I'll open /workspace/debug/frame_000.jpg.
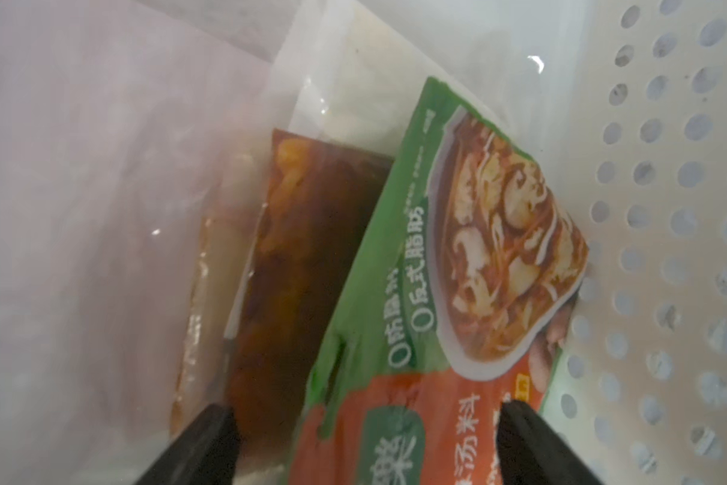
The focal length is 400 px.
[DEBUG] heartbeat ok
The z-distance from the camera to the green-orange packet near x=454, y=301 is 11.0 centimeters.
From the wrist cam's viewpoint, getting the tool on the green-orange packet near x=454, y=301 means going up.
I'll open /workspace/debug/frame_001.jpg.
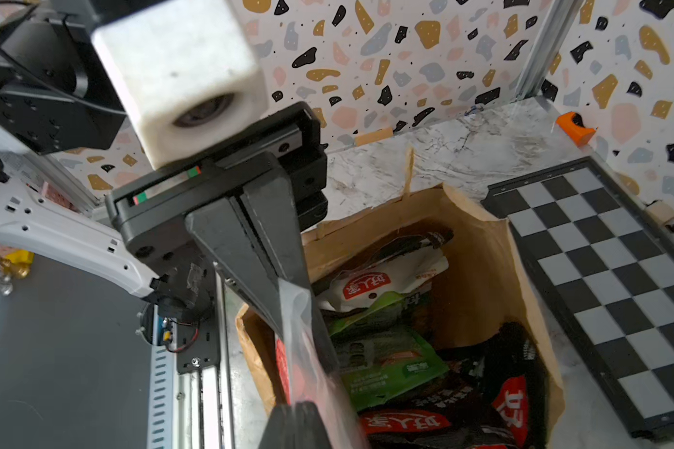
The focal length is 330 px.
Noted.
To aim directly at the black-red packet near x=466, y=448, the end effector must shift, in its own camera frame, down.
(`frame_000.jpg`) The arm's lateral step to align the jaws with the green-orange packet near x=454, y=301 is 2.3 centimeters to the right.
